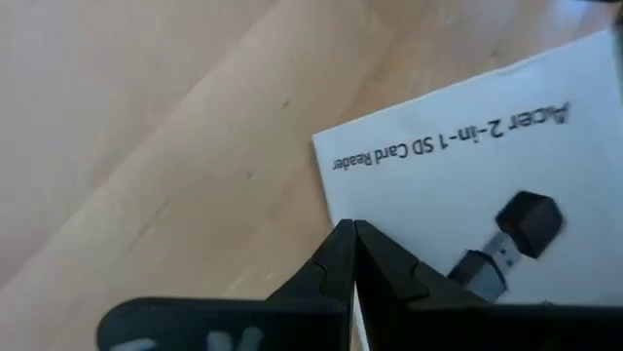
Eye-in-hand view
Need depth of the spot at pixel x=7, y=213 from the camera. Report lengths in centimeters. Roughly is fine.
Answer:
8
Of the two, the spot at pixel x=499, y=156 and the spot at pixel x=271, y=219, which is closest to the camera?
Answer:
spot at pixel x=499, y=156
Determine whether the spot at pixel x=103, y=153 or the spot at pixel x=172, y=327 is closer to the camera.
Answer:
spot at pixel x=172, y=327
Depth estimate for the spot at pixel x=111, y=126, please. Report lengths in centimeters. Roughly is fine.
Answer:
9
